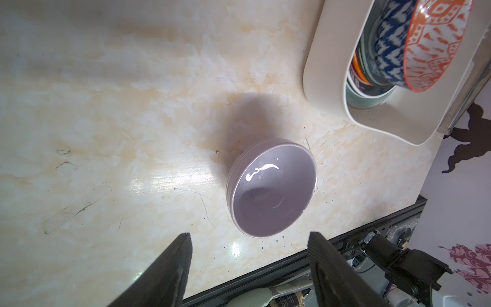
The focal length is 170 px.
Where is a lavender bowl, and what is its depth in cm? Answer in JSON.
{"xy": [271, 181], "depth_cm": 24.1}
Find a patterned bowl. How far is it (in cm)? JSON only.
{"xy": [422, 27], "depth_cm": 21.5}
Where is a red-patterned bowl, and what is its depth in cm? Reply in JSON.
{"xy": [440, 17], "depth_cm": 20.3}
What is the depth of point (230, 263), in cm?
29.1
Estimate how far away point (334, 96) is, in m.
0.184
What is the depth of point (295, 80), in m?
0.235
